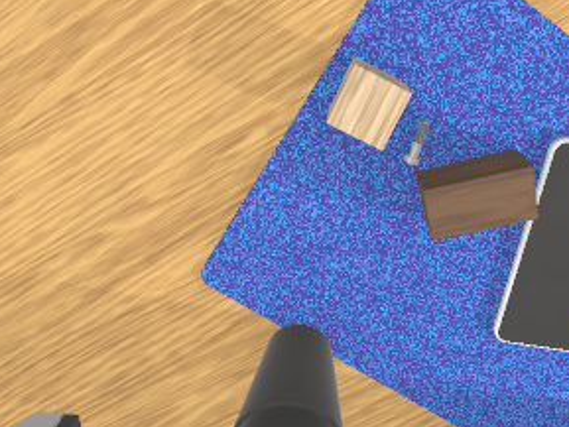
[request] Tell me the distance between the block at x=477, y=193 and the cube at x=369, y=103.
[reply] 81 millimetres.
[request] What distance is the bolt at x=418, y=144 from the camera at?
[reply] 408 millimetres.
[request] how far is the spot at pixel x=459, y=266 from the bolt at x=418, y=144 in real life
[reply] 91 millimetres.
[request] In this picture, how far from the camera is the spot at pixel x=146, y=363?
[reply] 489 millimetres.
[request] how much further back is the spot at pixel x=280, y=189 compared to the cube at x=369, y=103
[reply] 58 millimetres.
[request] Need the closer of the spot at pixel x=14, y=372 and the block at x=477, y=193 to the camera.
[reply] The block at x=477, y=193.
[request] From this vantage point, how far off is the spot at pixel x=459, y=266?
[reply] 440 millimetres.
